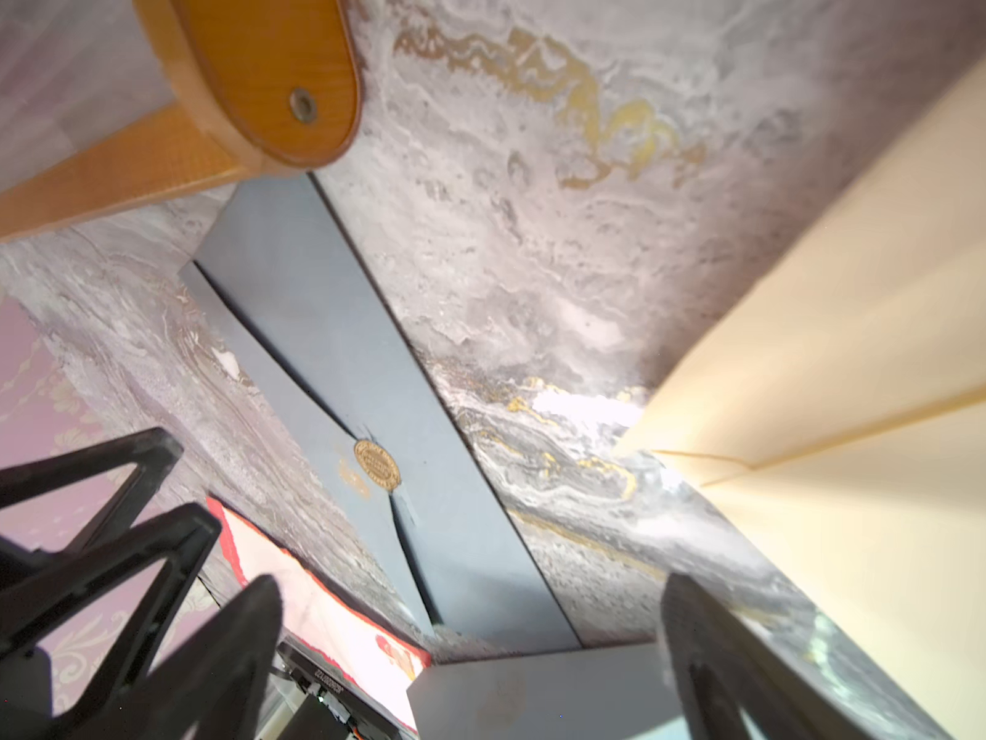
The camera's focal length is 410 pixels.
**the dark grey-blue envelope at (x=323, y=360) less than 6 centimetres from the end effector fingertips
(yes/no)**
no

